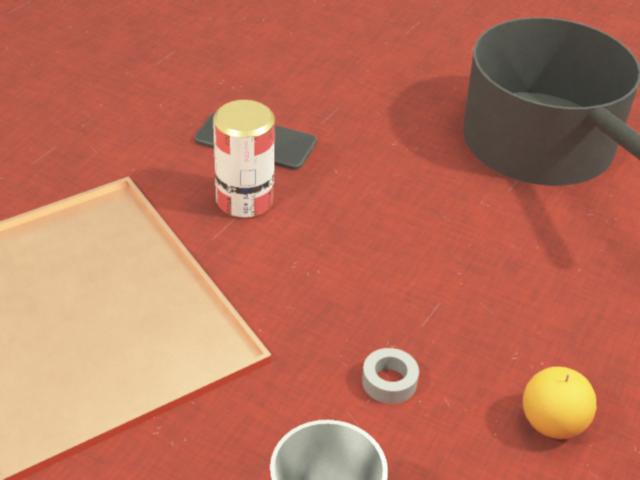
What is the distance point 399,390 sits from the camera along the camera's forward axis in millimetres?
960

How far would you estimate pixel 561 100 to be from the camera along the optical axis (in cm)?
135.3

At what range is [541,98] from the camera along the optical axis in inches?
53.31

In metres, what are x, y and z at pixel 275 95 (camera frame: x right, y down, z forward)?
(-0.059, -0.191, 1.340)

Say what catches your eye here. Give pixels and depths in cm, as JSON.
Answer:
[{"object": "pot", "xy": [554, 79], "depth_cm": 134.3}, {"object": "can", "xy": [244, 158], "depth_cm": 109.6}]

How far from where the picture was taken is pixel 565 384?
91.9 centimetres

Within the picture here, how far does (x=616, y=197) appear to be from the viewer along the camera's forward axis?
3.984ft

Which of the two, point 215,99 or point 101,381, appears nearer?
point 101,381

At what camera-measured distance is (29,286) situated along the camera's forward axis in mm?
1061

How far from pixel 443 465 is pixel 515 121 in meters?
0.44

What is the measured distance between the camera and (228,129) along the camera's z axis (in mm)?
1079

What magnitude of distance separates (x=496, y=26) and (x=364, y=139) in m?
0.22

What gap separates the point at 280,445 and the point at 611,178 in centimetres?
62.7

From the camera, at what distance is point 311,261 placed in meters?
1.11

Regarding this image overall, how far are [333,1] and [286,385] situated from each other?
2.429 ft

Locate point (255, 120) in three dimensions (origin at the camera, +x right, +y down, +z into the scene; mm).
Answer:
(-69, -128, 1092)

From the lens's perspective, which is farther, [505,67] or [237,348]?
[505,67]

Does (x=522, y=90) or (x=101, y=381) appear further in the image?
(x=522, y=90)
